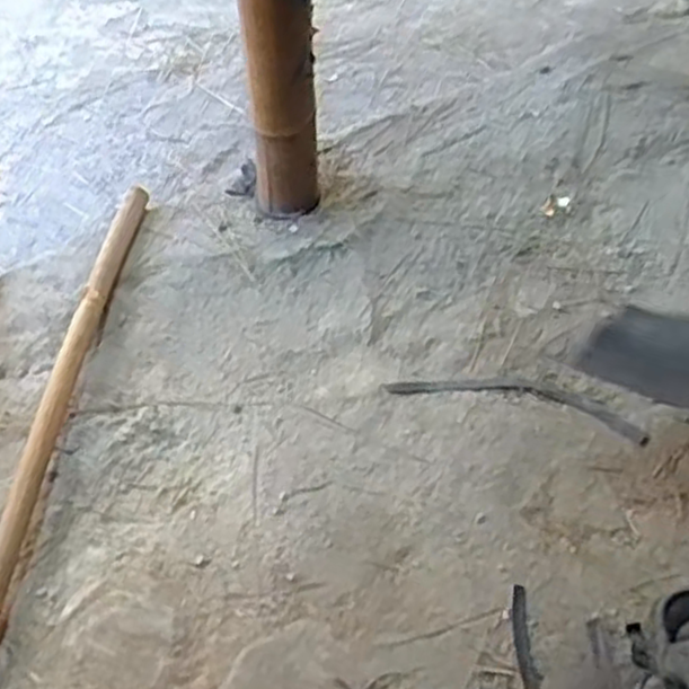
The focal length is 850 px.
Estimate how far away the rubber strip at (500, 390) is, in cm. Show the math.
Edge pixels: (384, 384), (648, 438)
Physical size ≈ 28.6 cm
Apparent size = √((648 − 384)² + (438 − 384)²) = 269 px
Distance from the camera = focal length × physical size ÷ apparent size = 850 × 28.6 ÷ 269 = 90.4 cm
